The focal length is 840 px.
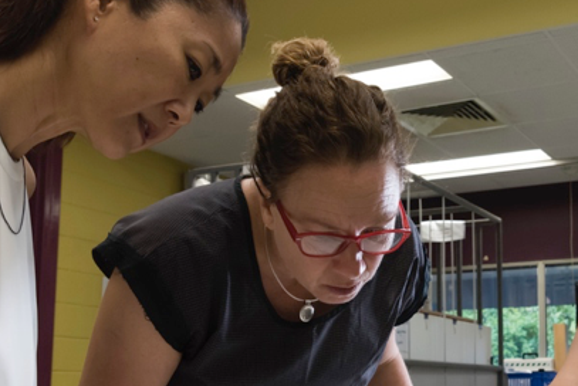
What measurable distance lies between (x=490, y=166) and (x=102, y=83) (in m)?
6.03

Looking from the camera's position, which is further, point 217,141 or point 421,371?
point 217,141

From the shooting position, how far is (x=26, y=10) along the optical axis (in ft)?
3.39

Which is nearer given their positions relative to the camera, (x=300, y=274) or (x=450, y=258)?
(x=300, y=274)

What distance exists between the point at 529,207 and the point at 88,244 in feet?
13.4

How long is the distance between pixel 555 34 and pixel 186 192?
10.9 ft

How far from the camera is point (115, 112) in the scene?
1049 mm

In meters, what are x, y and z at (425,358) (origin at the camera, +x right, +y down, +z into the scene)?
(0.68, 0.82, 4.09)

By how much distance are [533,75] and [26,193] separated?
13.6 feet

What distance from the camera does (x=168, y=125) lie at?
111 cm

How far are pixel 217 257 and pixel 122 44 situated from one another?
329 millimetres

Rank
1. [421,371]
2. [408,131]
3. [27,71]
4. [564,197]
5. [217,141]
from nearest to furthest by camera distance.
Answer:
[27,71]
[408,131]
[421,371]
[217,141]
[564,197]

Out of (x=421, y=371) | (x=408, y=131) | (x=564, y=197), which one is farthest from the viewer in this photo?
(x=564, y=197)

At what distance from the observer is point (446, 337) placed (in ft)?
14.4

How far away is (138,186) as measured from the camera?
6368 mm

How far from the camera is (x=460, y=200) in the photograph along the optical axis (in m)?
4.99

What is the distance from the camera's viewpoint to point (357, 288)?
1.23m

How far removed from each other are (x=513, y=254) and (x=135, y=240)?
7.08 metres

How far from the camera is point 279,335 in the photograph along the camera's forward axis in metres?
1.22

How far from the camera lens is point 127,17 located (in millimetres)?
1036

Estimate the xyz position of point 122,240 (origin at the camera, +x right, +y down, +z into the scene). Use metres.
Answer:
(-0.22, 0.07, 1.19)

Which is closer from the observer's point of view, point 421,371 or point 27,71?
point 27,71

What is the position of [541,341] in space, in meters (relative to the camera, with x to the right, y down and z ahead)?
(2.40, 1.41, 7.70)
